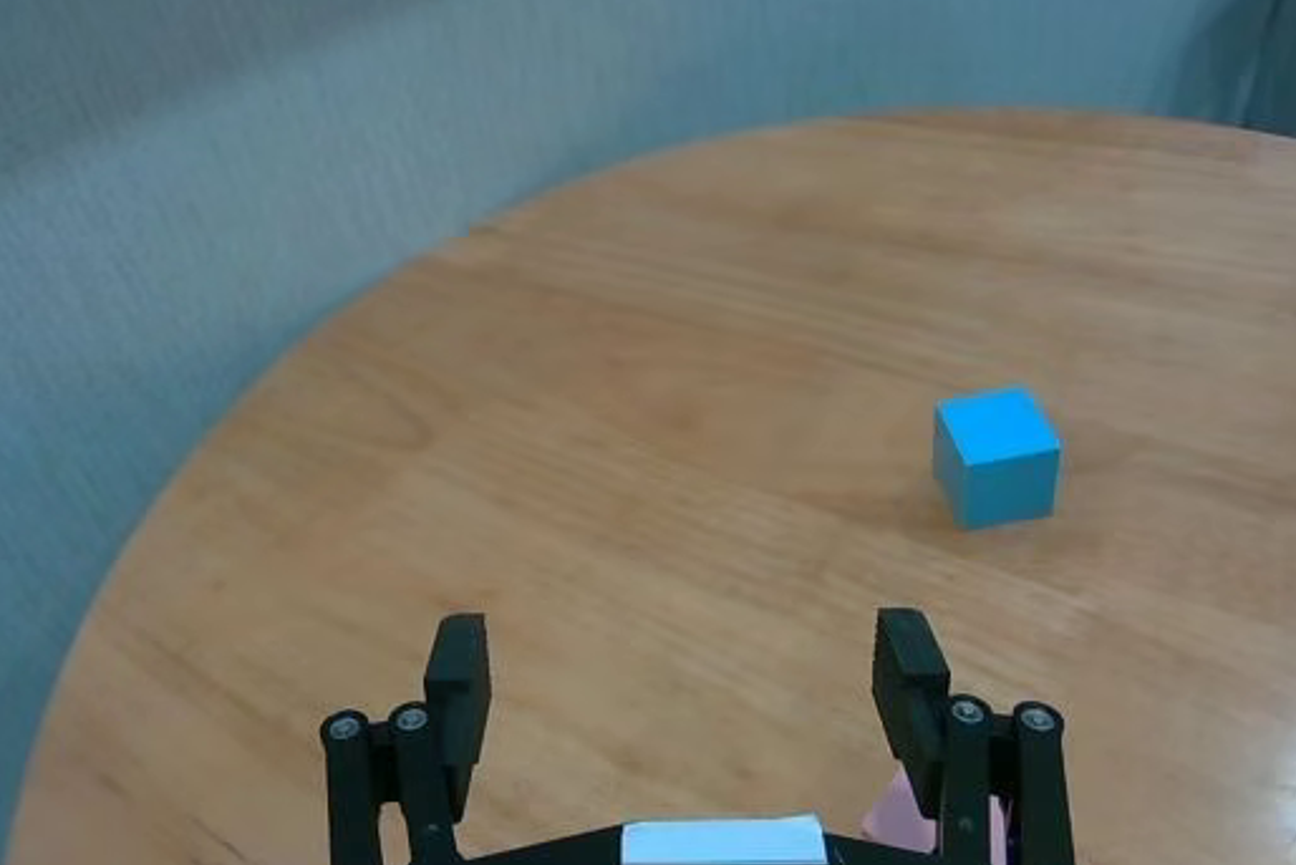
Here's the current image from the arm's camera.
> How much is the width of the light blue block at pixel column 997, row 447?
Roughly 4.2 cm
